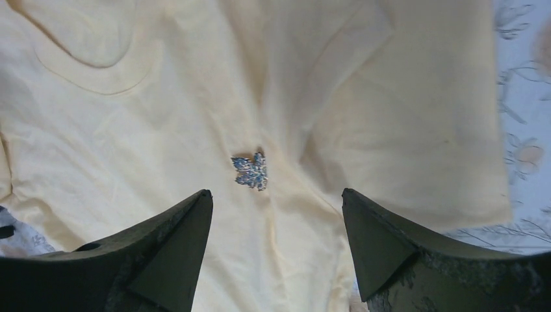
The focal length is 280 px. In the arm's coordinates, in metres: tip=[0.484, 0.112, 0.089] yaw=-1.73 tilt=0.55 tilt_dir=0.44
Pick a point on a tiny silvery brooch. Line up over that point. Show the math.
Tiny silvery brooch: pixel (251, 169)
Where the gripper would land: (312, 140)
Gap right in the picture: about -0.054 m
Gap up in the picture: about -0.034 m
Picture right, in the arm's axes = (cos(yaw), sin(yaw)) = (cos(-1.73), sin(-1.73)) = (-0.159, -0.987)
Picture up, in the arm's axes = (-sin(yaw), cos(yaw)) = (0.987, -0.159)
Move = gap right * picture right + gap up * picture up = -0.054 * (-0.159, -0.987) + (-0.034) * (0.987, -0.159) = (-0.025, 0.059) m
Goal = tip + move = (0.484, 0.112) + (-0.025, 0.059) = (0.459, 0.171) m
Distance to move = sqrt((-0.025)^2 + 0.059^2) = 0.064 m
Lined up before moving (within 0.02 m)? 0.064 >= 0.02, so no
